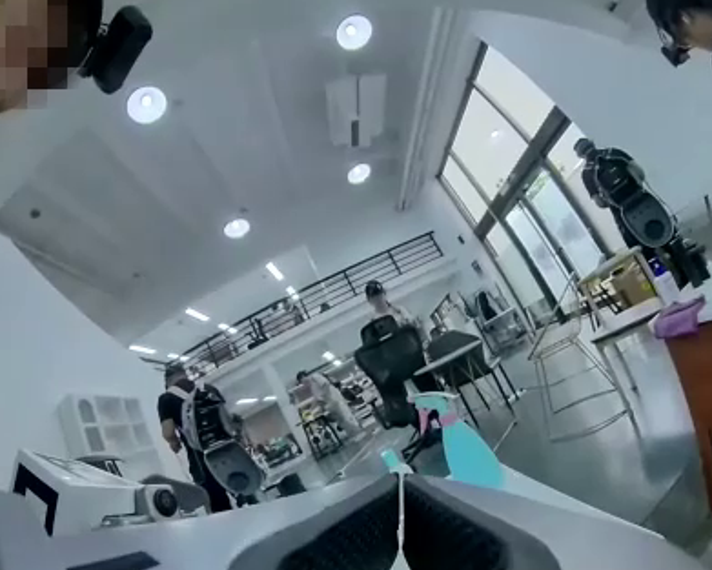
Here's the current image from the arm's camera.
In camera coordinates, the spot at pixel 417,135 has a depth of 5.34 m.
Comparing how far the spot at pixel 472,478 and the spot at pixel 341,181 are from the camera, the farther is the spot at pixel 341,181.
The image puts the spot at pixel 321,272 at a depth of 7.69 m.
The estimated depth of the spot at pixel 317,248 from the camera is 7.71 m.
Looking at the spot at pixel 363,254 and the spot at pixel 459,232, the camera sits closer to the spot at pixel 459,232.
